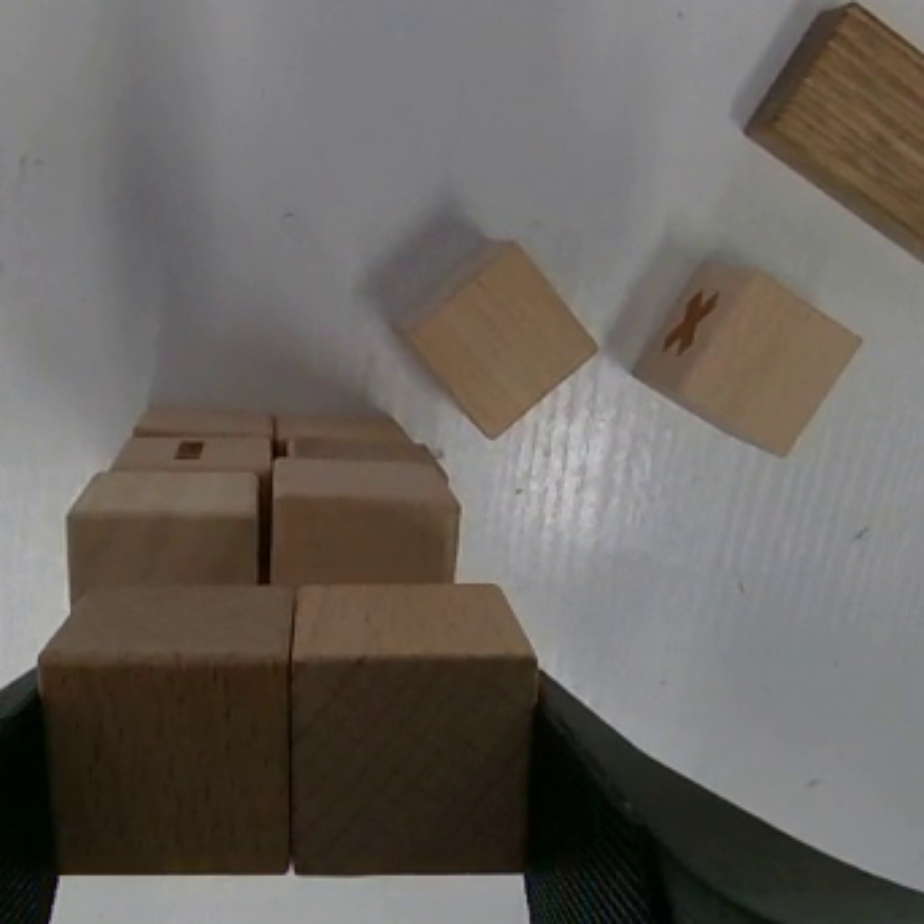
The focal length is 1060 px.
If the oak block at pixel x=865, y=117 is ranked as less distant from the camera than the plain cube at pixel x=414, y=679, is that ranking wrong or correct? wrong
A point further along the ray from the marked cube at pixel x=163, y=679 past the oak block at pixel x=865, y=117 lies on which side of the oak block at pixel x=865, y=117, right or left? right
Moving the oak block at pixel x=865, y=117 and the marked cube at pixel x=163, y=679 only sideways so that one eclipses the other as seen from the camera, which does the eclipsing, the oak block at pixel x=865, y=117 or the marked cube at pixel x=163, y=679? the marked cube
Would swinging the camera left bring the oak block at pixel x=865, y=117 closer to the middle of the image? no
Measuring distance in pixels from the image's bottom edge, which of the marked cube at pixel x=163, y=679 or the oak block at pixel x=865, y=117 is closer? the marked cube
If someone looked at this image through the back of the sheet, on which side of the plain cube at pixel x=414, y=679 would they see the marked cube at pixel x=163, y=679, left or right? right
